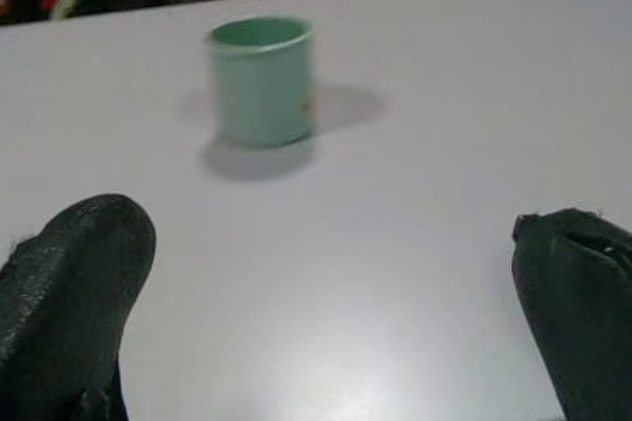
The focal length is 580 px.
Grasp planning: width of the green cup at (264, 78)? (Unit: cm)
6.6 centimeters
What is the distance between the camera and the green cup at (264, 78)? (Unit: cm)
36.4 centimeters
